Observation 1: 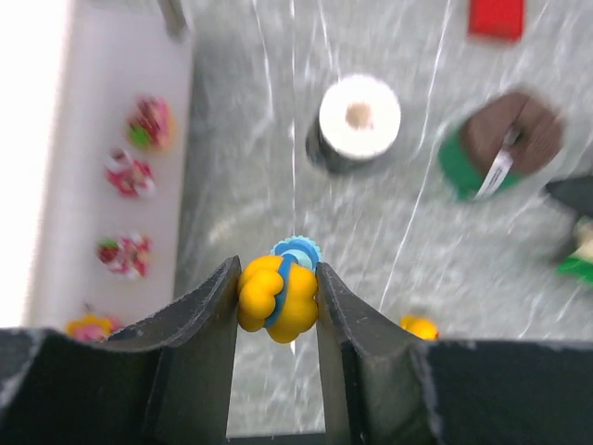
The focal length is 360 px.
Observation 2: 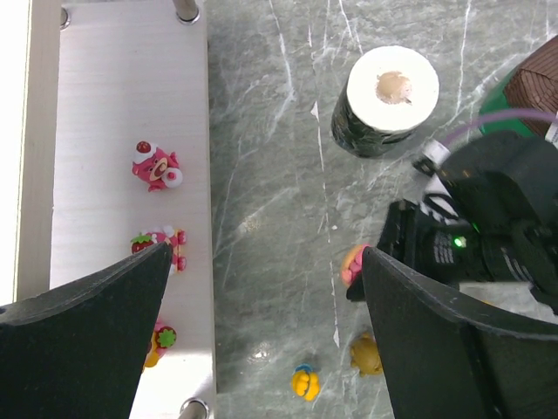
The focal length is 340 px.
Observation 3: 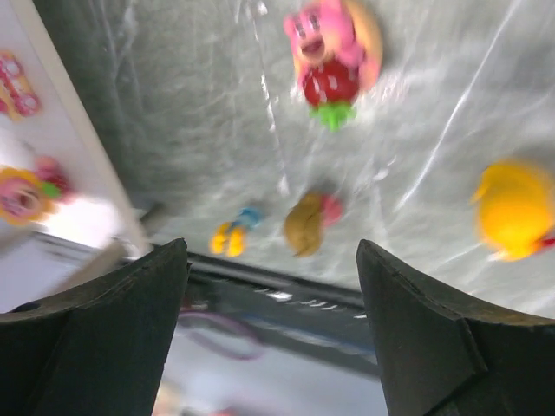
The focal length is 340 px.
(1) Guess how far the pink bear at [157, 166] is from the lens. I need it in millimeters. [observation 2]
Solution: 350mm
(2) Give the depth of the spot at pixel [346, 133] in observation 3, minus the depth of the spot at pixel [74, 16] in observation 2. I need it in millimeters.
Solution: -166mm
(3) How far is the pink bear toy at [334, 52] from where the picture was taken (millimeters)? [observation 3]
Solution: 184mm
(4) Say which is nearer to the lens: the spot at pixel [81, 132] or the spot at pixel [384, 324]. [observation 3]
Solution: the spot at pixel [384, 324]
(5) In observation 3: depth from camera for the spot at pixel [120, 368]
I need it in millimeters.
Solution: 89mm
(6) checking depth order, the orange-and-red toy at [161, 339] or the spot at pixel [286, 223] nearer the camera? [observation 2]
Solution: the orange-and-red toy at [161, 339]
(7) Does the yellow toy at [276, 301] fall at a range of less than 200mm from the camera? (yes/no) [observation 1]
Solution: yes
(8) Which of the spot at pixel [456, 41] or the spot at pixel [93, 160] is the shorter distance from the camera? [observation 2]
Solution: the spot at pixel [93, 160]
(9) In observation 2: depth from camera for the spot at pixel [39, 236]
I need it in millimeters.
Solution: 116mm
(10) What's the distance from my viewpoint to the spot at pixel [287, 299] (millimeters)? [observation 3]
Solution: 404mm
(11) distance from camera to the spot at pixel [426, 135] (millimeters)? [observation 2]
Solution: 467mm
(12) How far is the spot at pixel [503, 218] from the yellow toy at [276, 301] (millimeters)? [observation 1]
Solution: 547mm
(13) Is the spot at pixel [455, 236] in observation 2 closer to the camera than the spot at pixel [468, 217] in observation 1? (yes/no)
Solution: yes
